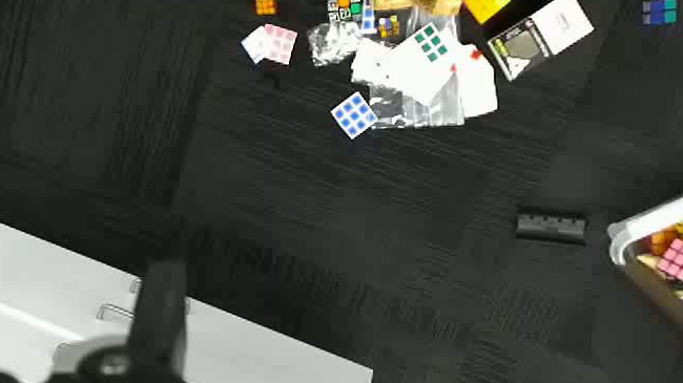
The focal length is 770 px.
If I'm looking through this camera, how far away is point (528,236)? 143.4 cm
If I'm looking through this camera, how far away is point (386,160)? 143.7 cm
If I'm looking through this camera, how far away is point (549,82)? 138.1 cm
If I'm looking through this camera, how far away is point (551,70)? 137.7 cm
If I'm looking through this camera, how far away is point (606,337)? 16.5 cm
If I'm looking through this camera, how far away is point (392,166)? 143.9 cm
